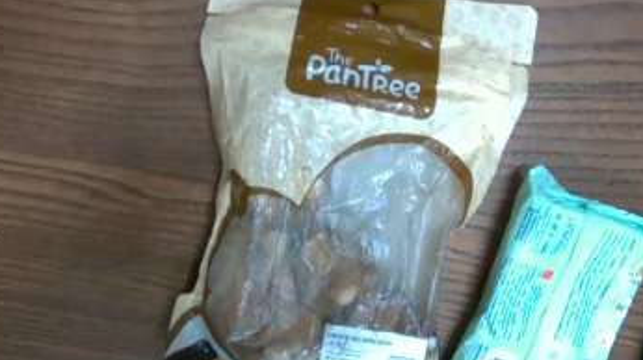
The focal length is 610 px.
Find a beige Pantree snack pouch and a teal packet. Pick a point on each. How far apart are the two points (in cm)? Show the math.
Beige Pantree snack pouch: pixel (368, 84), depth ~ 28.0 cm
Teal packet: pixel (580, 245), depth ~ 29.2 cm
Gap across the image ~ 12.9 cm
Depth gap = 29.2 - 28.0 = 1.2 cm
Distance = sqrt(gap across the image**2 + depth gap**2) = sqrt(12.9**2 + 1.2**2) = 13.0 cm
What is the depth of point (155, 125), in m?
0.31
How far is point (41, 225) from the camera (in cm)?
31.2
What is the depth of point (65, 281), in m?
0.32
